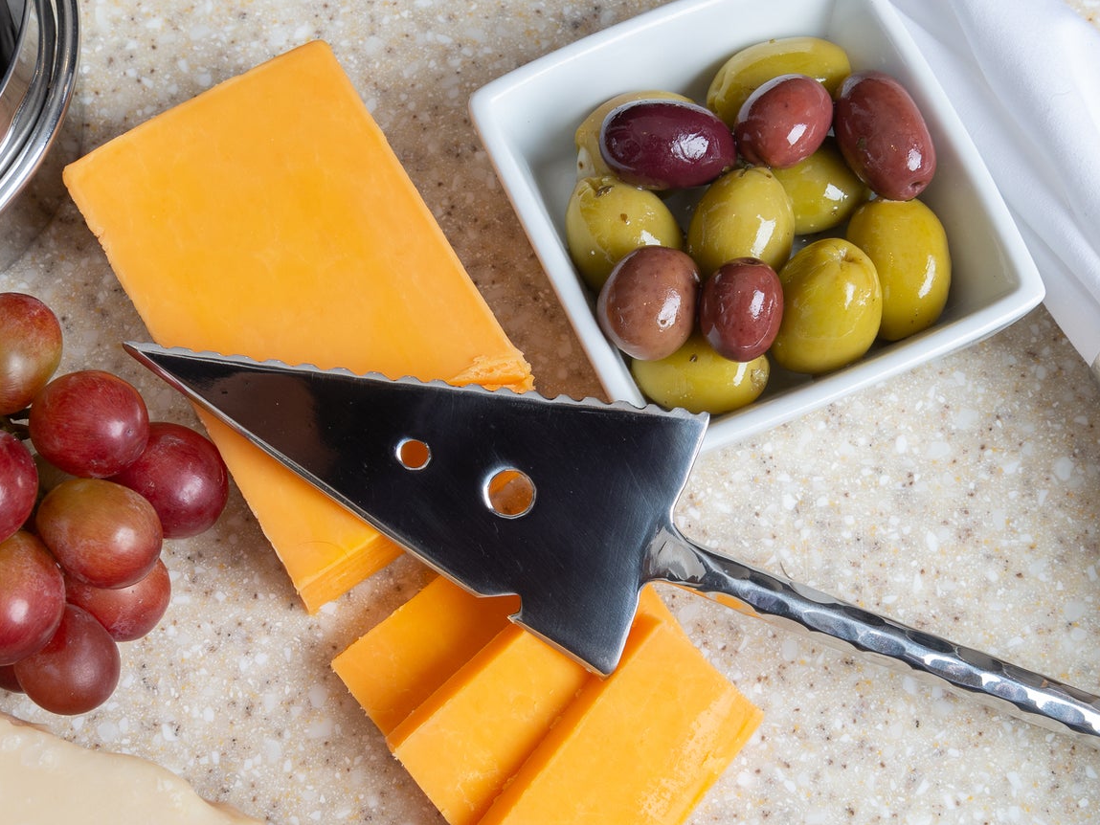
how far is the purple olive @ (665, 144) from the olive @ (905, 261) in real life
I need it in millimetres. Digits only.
48

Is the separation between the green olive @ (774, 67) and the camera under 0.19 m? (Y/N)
N

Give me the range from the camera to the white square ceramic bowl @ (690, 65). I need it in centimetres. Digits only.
34.3

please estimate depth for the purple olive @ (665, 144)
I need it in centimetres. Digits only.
31.7

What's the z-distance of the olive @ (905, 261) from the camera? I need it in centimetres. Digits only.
32.3

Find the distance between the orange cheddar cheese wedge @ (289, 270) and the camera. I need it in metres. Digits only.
0.331

